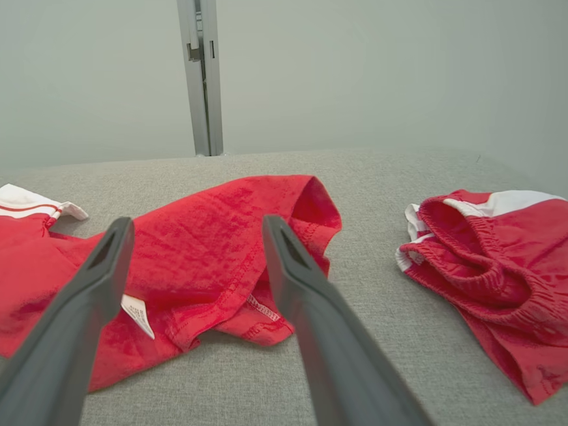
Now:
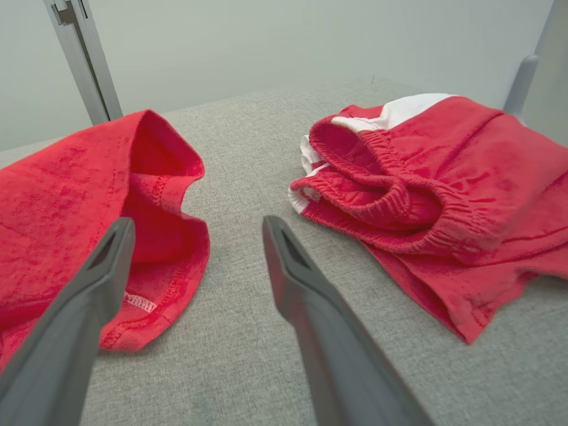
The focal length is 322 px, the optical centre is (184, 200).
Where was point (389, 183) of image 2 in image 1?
[488, 264]
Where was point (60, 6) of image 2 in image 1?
[194, 45]
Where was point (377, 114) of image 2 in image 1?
[484, 201]
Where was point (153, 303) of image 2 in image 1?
[277, 314]
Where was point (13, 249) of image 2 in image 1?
[194, 252]
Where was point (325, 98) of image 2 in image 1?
[429, 169]
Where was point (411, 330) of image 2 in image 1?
[488, 383]
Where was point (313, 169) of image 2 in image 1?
[419, 236]
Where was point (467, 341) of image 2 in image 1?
[534, 402]
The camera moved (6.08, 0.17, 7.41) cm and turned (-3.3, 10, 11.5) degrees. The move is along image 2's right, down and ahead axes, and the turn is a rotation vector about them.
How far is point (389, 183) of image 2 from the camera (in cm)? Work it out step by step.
In image 1: (488, 264)
Lens distortion: too large to triangulate
Depth ≈ 18.1 cm
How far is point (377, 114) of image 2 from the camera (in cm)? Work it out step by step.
In image 1: (484, 201)
Lens distortion: too large to triangulate
Depth ≈ 25.2 cm
